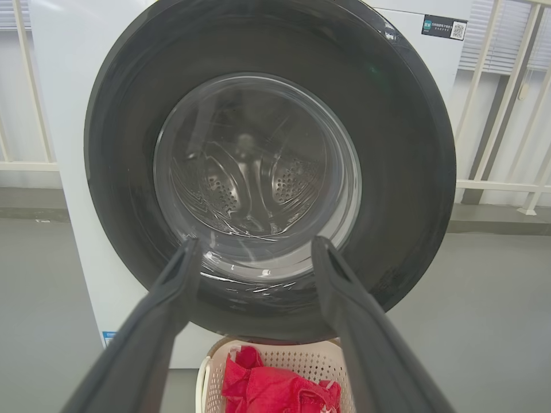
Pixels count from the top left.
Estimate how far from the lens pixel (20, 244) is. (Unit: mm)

906

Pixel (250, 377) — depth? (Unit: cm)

52.0

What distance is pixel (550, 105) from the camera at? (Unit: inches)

53.9

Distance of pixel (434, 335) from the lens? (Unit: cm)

87.3

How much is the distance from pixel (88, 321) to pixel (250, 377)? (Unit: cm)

46.2

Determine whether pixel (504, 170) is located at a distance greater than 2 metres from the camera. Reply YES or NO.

NO.

